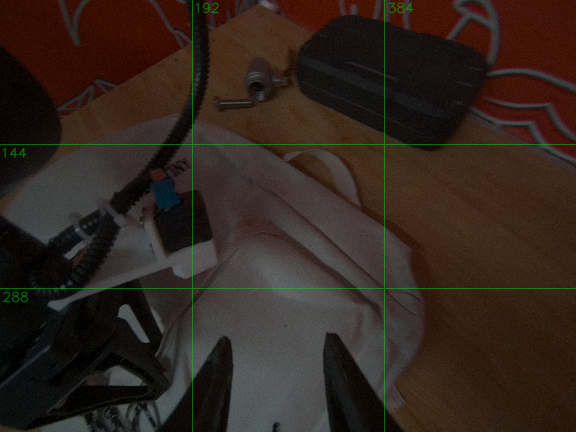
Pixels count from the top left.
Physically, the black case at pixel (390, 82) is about 9.6 in in length.
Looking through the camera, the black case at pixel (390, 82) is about 12.4 in away.
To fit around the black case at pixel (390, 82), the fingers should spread 5.7 in.
